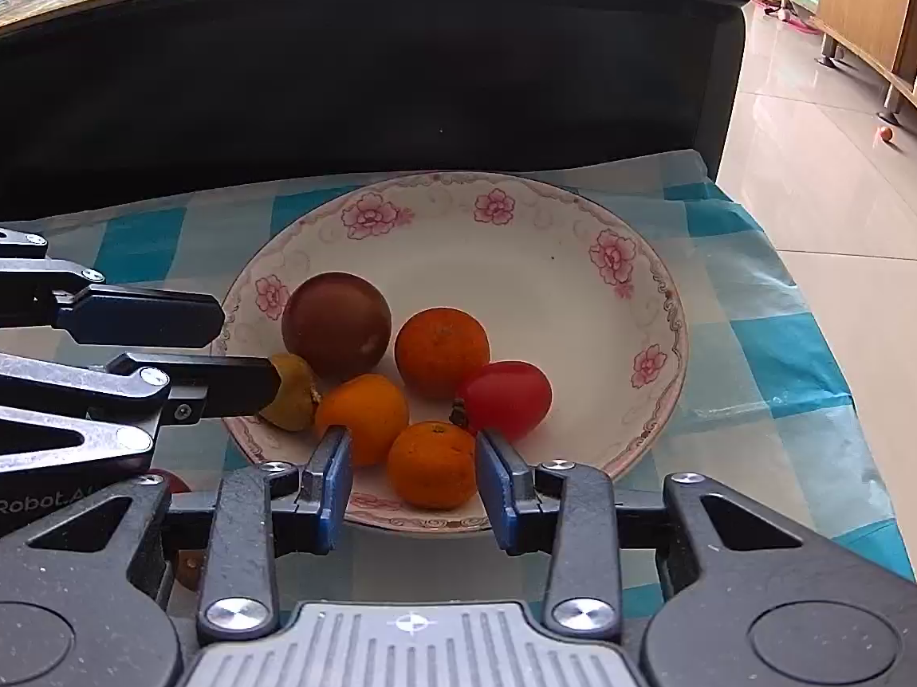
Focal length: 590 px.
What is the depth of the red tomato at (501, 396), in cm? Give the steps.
True span ~ 2.8 cm
Opposite edges: (477, 372), (534, 429)
Span in the image = sqrt((534 - 477)**2 + (429 - 372)**2) = 81 px
Depth = focal length * true span / span in the image = 590 * 2.8 / 81 = 20.4 cm
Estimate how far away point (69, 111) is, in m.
0.320
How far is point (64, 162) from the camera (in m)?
0.346
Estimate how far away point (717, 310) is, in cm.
24.9
